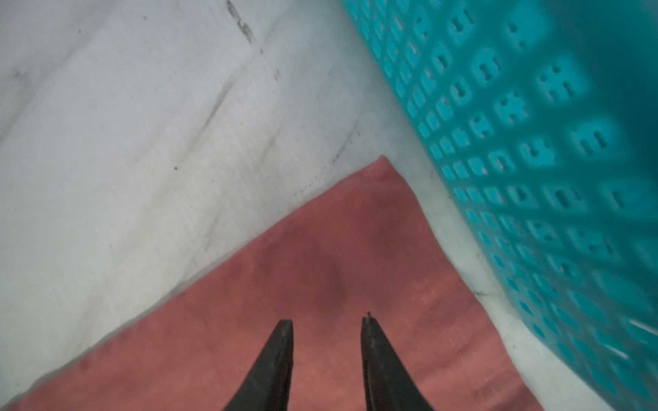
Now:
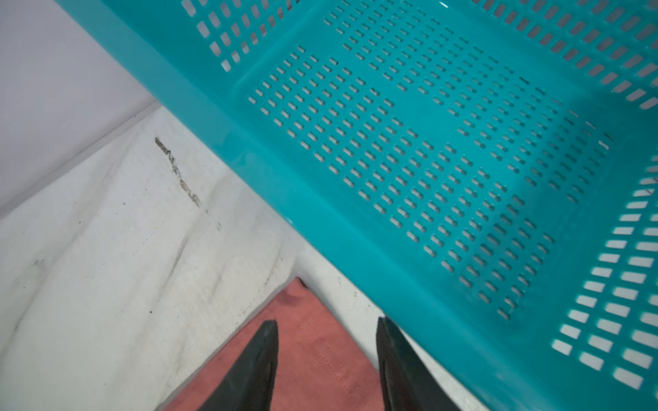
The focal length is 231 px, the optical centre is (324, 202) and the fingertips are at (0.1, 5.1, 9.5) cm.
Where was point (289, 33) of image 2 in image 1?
out of view
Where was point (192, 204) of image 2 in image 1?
[242, 37]
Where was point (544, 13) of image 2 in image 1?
out of view
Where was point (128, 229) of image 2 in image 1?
[149, 54]
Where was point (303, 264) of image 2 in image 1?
[385, 146]
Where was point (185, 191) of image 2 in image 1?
[233, 17]
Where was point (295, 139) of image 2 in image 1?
out of view
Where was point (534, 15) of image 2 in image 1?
out of view
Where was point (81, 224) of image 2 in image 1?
[81, 34]
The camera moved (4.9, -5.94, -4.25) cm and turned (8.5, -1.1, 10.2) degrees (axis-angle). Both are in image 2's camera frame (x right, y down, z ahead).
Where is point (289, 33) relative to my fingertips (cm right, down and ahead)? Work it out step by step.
Match in image 1: out of view, so can't triangulate
Depth ≈ 20.9 cm
Right of the camera ≈ -3.2 cm
Down from the camera ≈ -14.3 cm
Offset = (right, down, depth) − fingertips = (-3.2, -14.3, 20.9) − (0.1, 5.1, 9.5) = (-3.3, -19.4, 11.4) cm
Is that point where the fingertips would close? no
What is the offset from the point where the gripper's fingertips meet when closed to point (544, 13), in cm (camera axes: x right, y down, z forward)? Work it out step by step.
Match in image 1: out of view, so can't triangulate
Depth ≈ 17.8 cm
Right of the camera ≈ 17.0 cm
Down from the camera ≈ -13.6 cm
Offset = (right, down, depth) − fingertips = (17.0, -13.6, 17.8) − (0.1, 5.1, 9.5) = (16.9, -18.7, 8.3) cm
Is that point where the fingertips would close? no
